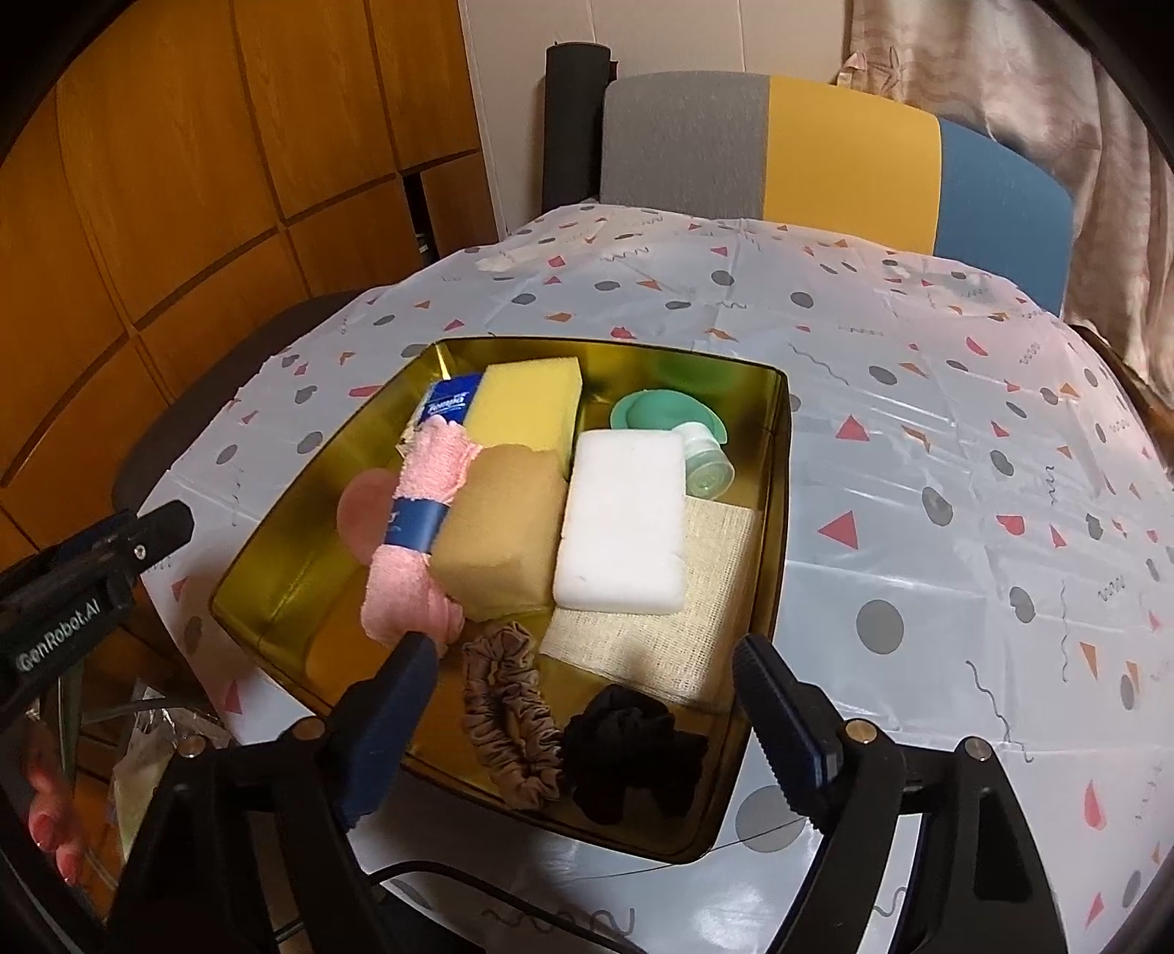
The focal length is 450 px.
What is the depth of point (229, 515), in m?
0.310
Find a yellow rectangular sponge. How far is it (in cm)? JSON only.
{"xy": [525, 404], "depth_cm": 28.2}
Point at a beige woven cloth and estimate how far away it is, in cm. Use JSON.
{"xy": [661, 624], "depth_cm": 19.7}
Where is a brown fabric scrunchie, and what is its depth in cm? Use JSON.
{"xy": [511, 716], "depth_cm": 17.7}
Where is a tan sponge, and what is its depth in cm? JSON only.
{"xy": [503, 536], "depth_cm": 18.7}
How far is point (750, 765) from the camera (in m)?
0.165
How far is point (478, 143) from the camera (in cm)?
104.4
